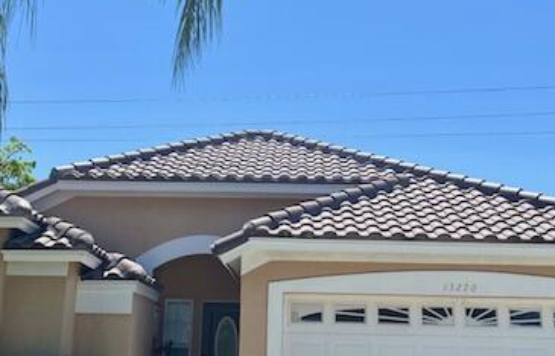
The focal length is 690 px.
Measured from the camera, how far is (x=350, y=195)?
14417 millimetres

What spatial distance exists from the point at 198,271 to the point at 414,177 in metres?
5.80

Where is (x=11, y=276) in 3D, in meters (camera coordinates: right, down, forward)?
(-5.08, 1.87, 13.06)

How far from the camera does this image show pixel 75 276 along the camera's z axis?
43.9 ft

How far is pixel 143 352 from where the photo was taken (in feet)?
48.5

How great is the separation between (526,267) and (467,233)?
1216 mm

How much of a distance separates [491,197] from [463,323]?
3657mm

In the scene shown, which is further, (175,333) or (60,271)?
(175,333)

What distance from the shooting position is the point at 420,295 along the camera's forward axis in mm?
12232

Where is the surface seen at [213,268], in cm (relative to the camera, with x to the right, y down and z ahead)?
(-160, 227, 1723)

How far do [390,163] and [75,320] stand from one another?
29.4 feet

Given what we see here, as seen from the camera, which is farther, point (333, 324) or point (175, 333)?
point (175, 333)

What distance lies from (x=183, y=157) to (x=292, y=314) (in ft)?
24.0

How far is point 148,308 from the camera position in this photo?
15188 millimetres

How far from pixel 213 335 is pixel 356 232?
20.5ft

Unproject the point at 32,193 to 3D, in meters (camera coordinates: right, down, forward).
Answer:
(-5.93, 0.39, 16.65)

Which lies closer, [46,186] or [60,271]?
[60,271]

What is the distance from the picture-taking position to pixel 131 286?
13590mm

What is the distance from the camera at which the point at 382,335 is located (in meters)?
12.2

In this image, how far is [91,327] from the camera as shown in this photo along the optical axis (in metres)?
13.4

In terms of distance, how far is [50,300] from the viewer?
42.5ft
